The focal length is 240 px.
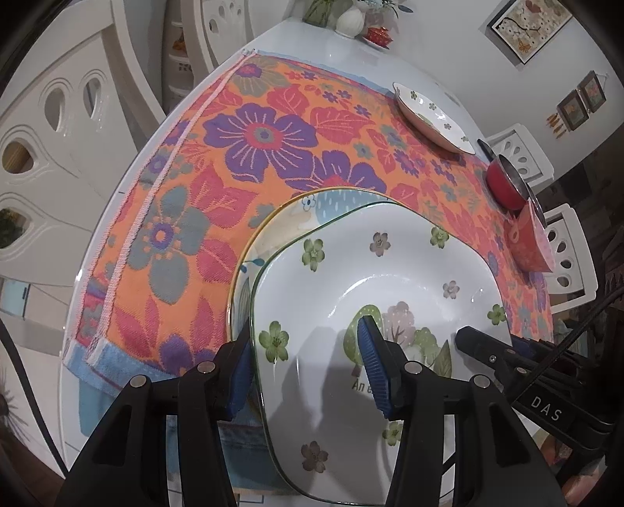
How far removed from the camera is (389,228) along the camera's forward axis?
0.504ft

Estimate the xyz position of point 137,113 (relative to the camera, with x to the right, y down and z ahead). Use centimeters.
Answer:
(-25.6, -21.9, 23.6)

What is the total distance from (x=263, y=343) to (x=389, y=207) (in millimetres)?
115

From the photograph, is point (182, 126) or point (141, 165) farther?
point (182, 126)

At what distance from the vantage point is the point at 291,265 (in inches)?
4.73

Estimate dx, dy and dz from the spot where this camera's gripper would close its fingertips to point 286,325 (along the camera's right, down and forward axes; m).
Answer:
(-0.011, -0.003, -0.017)

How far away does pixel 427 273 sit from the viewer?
0.535 feet

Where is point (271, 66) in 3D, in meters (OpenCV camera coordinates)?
(-0.057, -0.292, 0.271)

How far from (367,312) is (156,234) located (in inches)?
5.87

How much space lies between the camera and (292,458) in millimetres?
79

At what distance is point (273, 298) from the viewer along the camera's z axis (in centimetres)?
11.0

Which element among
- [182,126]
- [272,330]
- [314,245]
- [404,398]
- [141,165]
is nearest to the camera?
[404,398]

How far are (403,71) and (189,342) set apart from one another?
0.892 metres

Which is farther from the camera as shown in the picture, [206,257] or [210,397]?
[206,257]

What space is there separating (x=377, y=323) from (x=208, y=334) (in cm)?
10.4

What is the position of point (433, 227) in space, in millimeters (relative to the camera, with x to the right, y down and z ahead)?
(90, -24, 157)

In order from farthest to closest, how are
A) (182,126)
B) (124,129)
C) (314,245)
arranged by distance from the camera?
(124,129)
(182,126)
(314,245)

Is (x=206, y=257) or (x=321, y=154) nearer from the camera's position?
(x=206, y=257)

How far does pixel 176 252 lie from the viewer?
13.9cm

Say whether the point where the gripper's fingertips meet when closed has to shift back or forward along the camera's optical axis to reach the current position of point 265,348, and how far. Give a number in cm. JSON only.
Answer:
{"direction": "back", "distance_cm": 3.1}

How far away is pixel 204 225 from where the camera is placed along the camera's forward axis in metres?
0.153

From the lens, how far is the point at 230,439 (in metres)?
0.110

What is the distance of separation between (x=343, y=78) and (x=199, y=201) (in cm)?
35.2

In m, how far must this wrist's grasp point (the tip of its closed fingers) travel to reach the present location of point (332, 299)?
0.020

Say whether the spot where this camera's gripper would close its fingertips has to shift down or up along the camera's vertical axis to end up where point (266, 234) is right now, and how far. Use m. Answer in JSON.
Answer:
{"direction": "up", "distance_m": 0.049}

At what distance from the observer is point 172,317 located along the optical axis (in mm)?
123
